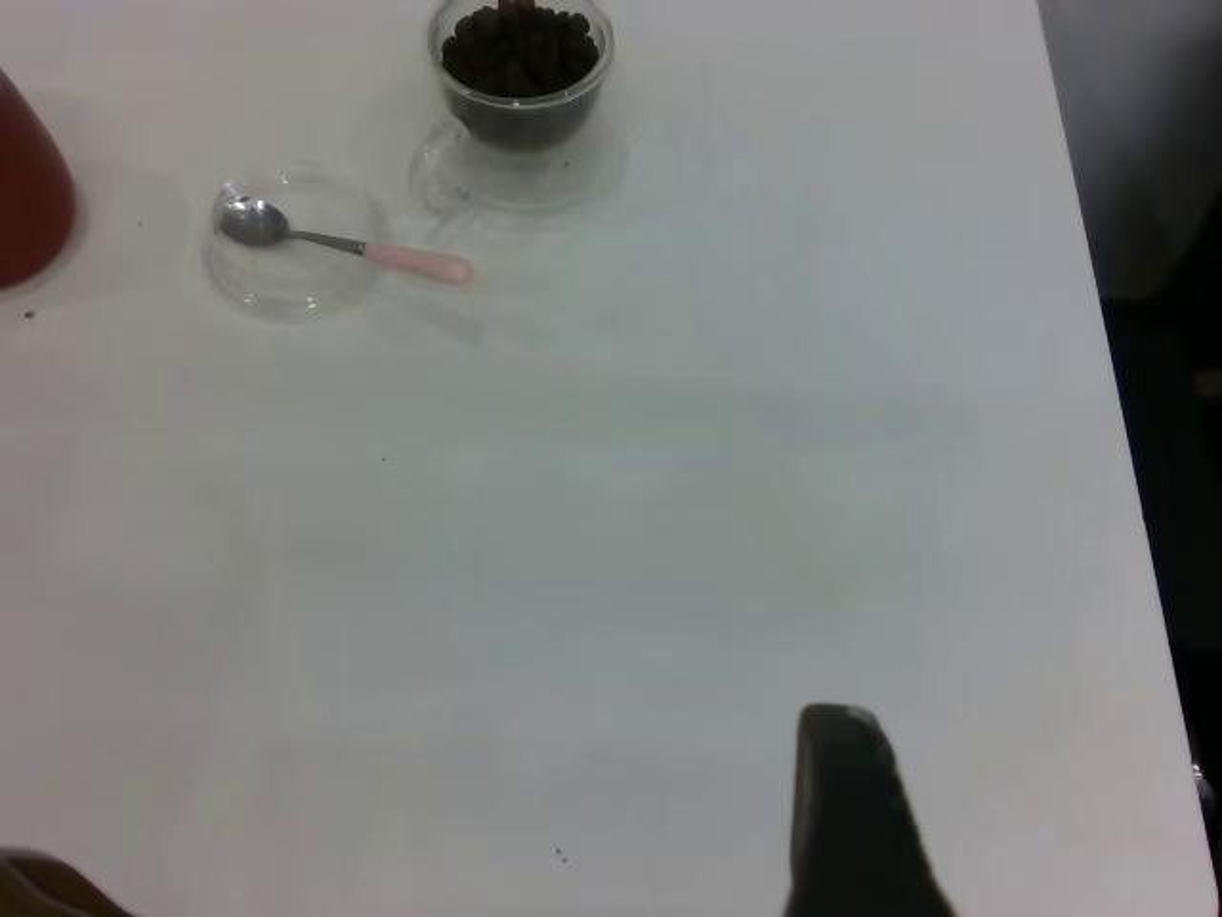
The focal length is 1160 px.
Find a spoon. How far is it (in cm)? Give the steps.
Pixel: (256, 224)
Edge pixels: (221, 215), (470, 277)
Apparent size = √((470 - 221)² + (277 - 215)²) = 257 px
True size ≈ 12.6 cm
Distance = focal length × true size / apparent size = 1160 × 12.6 / 257 = 56.9 cm
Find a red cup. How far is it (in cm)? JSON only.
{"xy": [35, 182], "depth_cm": 52.7}
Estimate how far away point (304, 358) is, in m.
0.54
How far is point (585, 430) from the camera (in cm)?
52.9
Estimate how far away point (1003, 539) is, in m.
0.51
